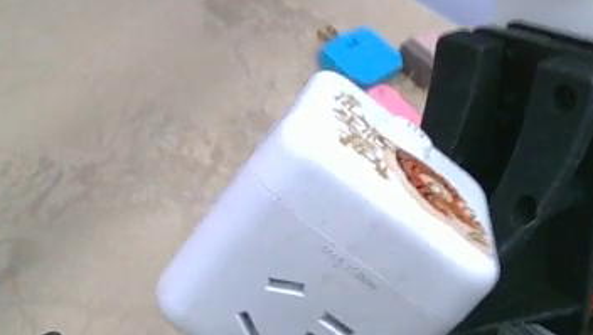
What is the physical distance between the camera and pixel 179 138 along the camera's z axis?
0.530 m

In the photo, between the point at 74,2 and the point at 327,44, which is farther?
the point at 327,44

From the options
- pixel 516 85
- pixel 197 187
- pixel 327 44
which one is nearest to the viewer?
pixel 516 85

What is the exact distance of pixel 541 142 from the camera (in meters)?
0.202

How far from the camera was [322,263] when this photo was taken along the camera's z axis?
14.8cm

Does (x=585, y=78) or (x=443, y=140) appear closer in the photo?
(x=585, y=78)

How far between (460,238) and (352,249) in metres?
0.022

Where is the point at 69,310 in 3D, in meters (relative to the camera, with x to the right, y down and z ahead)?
(-0.131, 0.084, 0.422)

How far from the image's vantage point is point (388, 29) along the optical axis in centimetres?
68.8

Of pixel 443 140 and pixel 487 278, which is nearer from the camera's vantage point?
pixel 487 278

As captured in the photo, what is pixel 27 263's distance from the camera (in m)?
0.433

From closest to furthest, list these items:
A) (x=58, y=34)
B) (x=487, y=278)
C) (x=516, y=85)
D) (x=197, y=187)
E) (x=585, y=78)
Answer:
(x=487, y=278), (x=585, y=78), (x=516, y=85), (x=197, y=187), (x=58, y=34)

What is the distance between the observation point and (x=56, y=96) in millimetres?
522

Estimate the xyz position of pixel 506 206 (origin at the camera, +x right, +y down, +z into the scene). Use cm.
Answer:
(6.1, 1.1, 20.7)

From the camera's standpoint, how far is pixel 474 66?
22.3 centimetres

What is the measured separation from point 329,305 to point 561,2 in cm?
12.8

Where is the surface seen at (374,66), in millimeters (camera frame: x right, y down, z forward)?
(67, -85, 619)

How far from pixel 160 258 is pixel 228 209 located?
0.322 metres

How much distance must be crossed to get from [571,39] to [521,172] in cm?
4.7

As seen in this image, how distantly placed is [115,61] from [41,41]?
5.4cm

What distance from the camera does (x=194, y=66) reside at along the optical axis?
0.581 m

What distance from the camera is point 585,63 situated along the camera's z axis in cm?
20.0

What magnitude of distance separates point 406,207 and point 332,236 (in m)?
0.016
